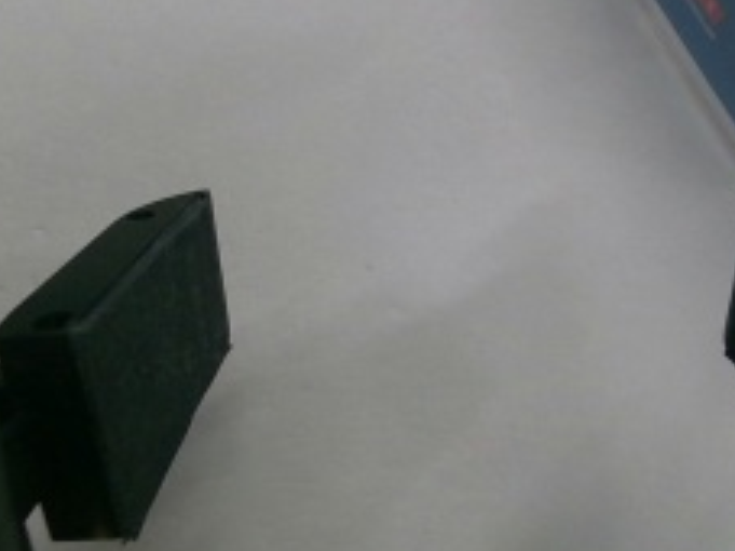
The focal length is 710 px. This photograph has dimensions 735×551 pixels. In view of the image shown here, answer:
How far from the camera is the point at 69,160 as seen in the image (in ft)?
0.461

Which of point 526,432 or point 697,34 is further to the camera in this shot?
point 697,34

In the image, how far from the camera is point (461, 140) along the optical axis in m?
0.158

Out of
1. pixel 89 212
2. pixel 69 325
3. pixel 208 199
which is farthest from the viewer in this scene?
pixel 89 212

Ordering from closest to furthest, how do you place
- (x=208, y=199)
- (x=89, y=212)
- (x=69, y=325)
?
(x=69, y=325) < (x=208, y=199) < (x=89, y=212)

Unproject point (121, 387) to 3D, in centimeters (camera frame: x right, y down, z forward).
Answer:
(-2.6, 1.2, 7.8)

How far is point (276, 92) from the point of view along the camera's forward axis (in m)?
0.155

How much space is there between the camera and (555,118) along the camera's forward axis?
0.166 meters

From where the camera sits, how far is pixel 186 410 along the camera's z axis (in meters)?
0.094

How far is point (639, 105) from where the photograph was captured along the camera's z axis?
17.4 centimetres

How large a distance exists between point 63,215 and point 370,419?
0.069m

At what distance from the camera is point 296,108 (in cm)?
15.4

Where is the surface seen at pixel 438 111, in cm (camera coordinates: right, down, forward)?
(1.7, -3.8, 16.0)

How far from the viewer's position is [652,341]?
0.143 metres

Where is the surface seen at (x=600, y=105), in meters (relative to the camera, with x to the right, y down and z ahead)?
(0.059, -0.043, 0.171)

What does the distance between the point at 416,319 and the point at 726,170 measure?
9.5 centimetres

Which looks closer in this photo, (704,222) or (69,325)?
(69,325)

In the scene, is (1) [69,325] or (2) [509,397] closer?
(1) [69,325]

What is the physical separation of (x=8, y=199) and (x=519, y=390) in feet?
0.334

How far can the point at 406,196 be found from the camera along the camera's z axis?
0.148 metres

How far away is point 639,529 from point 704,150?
9.8 cm

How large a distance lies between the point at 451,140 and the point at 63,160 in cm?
8.0

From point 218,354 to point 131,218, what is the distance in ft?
0.077
